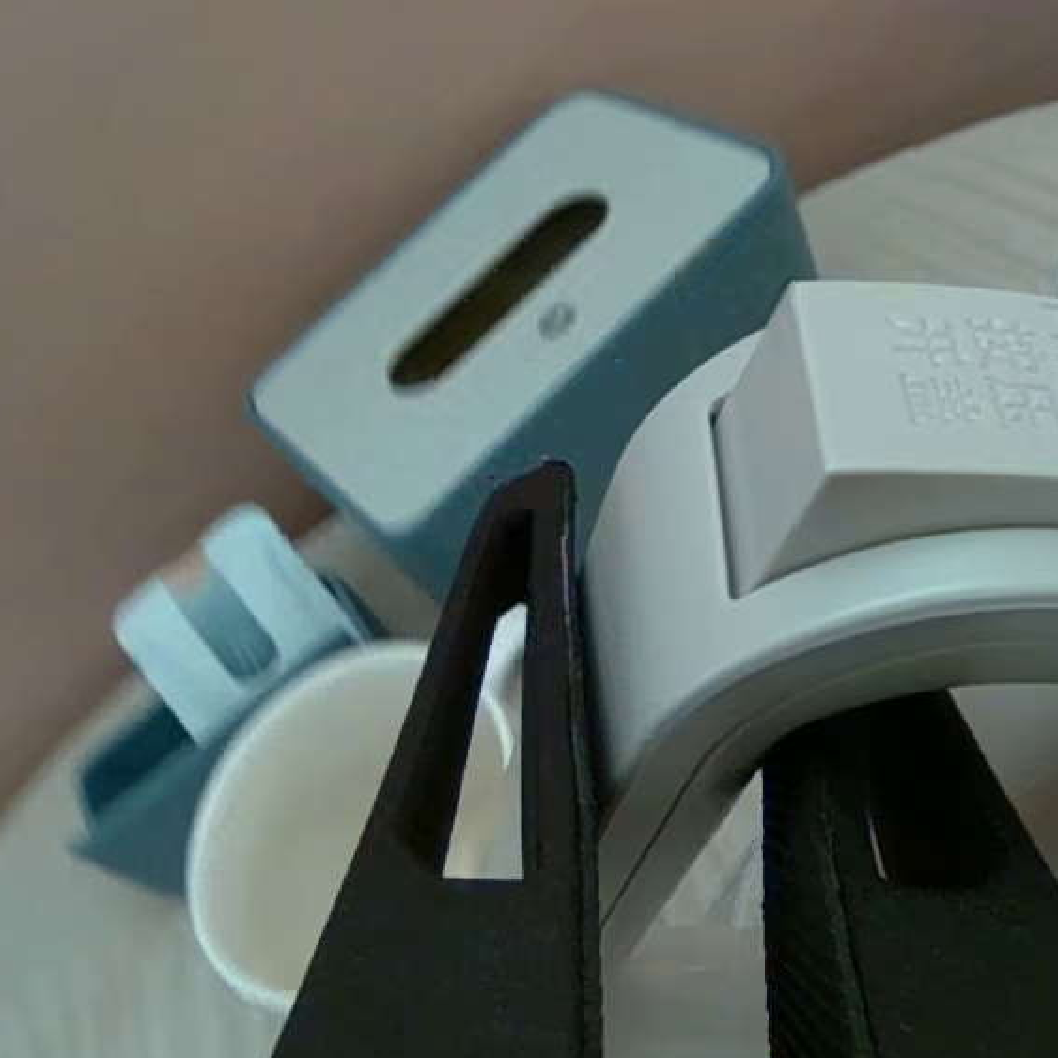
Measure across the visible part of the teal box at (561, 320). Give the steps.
Real size ≈ 17.4 cm
Opposite edges: (356, 519), (749, 141)
Size in the image = √((749 - 356)² + (519 - 141)²) = 545 px
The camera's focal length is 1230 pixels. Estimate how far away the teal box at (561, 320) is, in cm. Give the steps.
Depth = focal length × real size / size in the image = 1230 × 17.4 / 545 = 39.3 cm
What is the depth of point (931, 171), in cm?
49.9
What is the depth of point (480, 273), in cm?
41.7
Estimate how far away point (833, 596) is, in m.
0.084
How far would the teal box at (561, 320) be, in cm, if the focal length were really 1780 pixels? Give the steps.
Depth = focal length × real size / size in the image = 1780 × 17.4 / 545 = 56.8 cm
